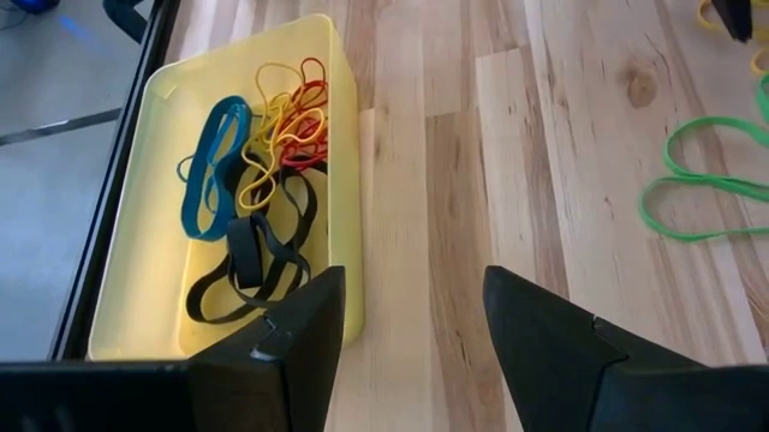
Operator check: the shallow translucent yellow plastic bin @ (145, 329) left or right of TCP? Left.
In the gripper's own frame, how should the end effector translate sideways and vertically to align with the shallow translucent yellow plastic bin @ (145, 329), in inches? 7.9 in left, then 5.1 in down.
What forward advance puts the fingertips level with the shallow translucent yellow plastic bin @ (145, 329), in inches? 6.2 in.
